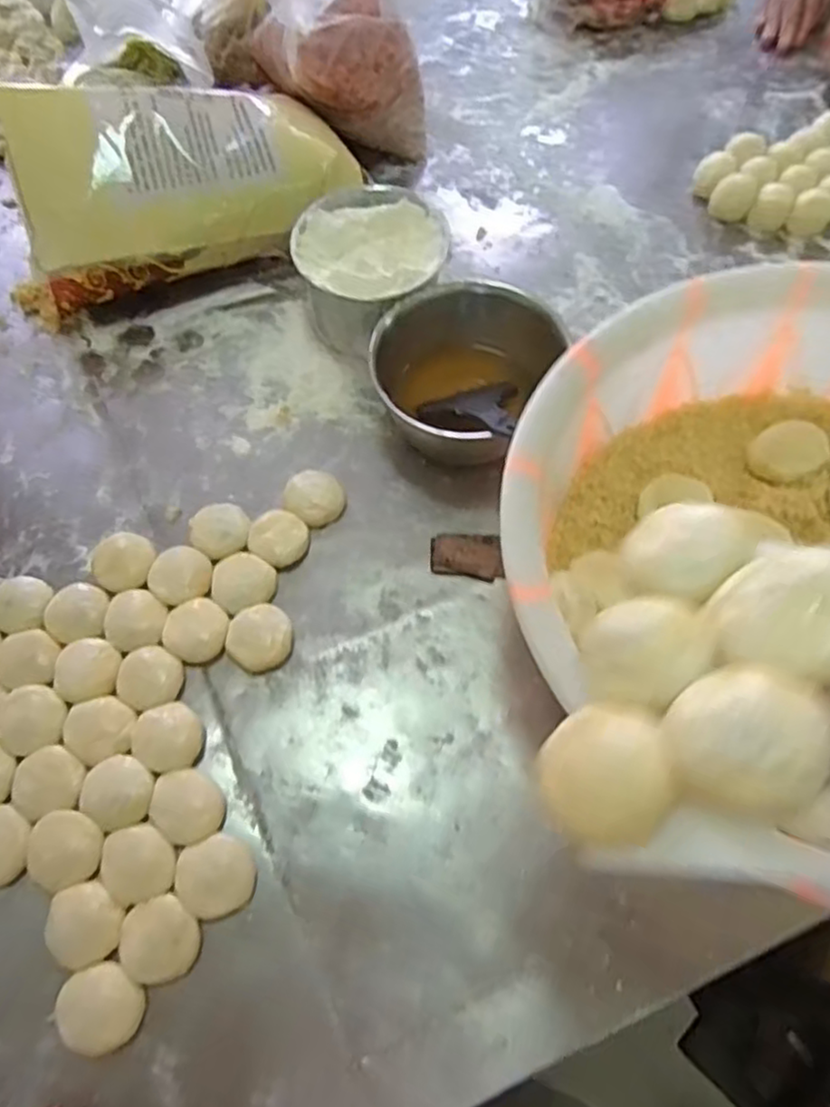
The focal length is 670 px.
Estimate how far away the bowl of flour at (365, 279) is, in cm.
68.6
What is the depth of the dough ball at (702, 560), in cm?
32.0
